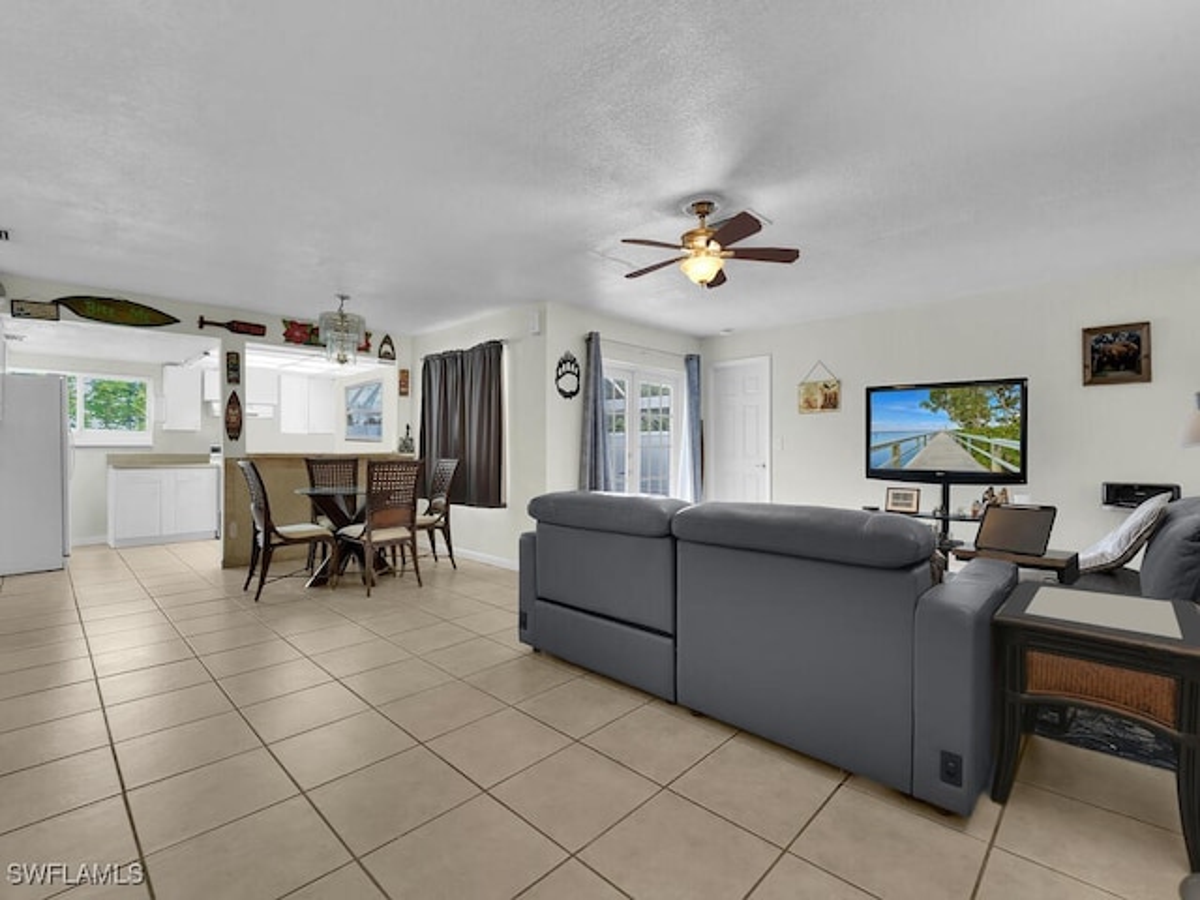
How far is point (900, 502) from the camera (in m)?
4.953
